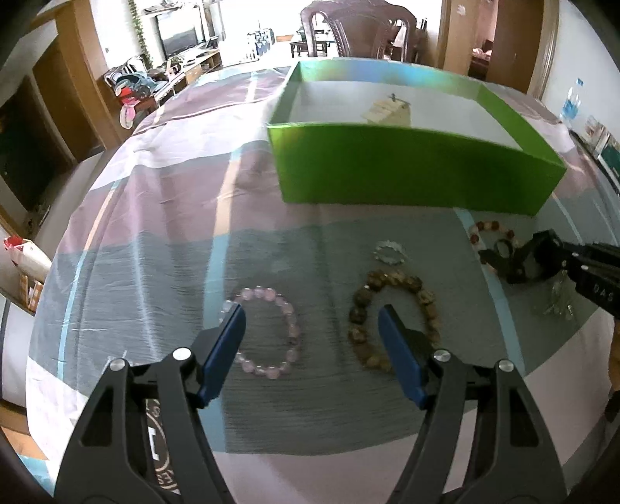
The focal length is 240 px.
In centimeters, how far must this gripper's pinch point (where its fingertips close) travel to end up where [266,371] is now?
4.7

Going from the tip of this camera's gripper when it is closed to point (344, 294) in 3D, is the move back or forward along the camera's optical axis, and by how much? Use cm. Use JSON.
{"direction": "forward", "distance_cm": 2.0}

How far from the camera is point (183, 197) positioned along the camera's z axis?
21.2cm

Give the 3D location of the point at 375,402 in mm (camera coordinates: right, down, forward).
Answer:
(37, 89, 111)

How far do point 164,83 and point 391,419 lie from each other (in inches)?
133.30

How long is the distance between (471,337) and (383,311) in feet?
0.268

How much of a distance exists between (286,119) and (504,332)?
0.252 metres

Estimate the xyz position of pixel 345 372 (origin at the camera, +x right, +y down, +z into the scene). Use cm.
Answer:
(2.0, 7.3, 12.3)

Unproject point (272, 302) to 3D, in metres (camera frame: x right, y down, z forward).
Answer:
(-0.024, 0.036, 0.150)

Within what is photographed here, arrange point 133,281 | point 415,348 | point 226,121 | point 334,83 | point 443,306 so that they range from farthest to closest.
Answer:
point 226,121
point 334,83
point 133,281
point 443,306
point 415,348

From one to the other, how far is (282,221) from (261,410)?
136 millimetres

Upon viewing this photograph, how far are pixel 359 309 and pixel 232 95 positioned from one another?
0.425 m

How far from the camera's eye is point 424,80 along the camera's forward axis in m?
0.245

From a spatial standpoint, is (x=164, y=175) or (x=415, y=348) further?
(x=164, y=175)

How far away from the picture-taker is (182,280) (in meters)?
0.161

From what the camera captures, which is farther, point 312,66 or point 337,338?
point 312,66

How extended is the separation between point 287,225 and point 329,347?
9.6 centimetres

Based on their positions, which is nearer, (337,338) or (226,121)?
(337,338)

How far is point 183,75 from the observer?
7.975 ft

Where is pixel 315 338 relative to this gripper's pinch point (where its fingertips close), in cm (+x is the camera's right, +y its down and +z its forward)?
(0.3, 2.1, 0.5)

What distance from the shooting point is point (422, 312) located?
0.139m

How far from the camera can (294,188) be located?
0.179 meters

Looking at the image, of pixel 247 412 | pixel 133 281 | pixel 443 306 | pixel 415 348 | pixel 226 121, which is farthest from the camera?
pixel 226 121

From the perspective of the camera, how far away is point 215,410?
0.110 meters

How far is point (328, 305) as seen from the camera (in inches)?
5.80

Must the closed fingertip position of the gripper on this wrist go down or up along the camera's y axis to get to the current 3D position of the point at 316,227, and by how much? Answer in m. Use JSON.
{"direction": "up", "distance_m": 0.049}

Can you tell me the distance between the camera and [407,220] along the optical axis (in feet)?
0.590
